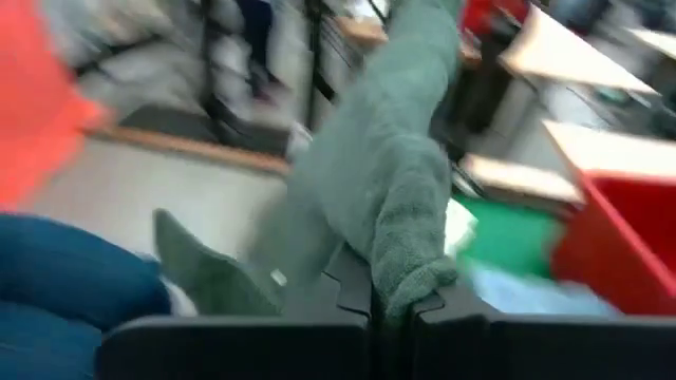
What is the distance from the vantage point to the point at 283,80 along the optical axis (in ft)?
8.91

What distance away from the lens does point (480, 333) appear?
0.04m

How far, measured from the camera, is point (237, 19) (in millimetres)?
2359

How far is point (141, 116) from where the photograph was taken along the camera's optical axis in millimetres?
2544

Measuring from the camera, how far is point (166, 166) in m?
2.07

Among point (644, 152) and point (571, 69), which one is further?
point (571, 69)

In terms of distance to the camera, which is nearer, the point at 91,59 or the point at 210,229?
the point at 210,229

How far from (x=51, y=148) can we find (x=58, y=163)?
0.305ft

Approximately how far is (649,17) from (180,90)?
3.67 meters

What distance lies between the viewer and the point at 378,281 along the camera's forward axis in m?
0.08

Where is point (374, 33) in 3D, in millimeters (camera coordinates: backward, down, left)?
(-1935, -889, -214)

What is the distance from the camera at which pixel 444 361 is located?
53 millimetres

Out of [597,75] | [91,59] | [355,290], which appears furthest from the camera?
[91,59]

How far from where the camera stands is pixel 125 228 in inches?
65.43

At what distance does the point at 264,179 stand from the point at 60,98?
1297 mm

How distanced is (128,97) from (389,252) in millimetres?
3150

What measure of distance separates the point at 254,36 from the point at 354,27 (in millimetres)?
880

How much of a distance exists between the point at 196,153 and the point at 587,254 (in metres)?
2.10

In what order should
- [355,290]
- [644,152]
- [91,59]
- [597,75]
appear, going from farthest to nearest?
[91,59] > [597,75] > [644,152] > [355,290]

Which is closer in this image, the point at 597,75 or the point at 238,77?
the point at 597,75

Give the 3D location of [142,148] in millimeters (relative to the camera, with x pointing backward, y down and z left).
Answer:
(-2181, -266, 1249)

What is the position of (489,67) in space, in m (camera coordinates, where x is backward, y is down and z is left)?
(-0.735, -0.266, -0.330)

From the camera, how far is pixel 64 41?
220.0 cm
